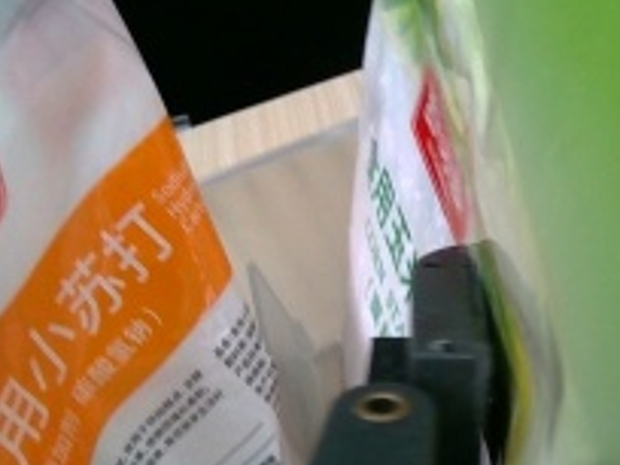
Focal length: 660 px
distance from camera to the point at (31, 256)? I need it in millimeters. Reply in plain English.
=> Roughly 128 mm from the viewpoint.
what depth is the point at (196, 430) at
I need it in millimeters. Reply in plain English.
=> 160 mm or so.
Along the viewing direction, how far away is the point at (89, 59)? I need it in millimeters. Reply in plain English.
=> That's 143 mm.
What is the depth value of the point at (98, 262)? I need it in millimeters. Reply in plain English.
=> Its depth is about 144 mm.
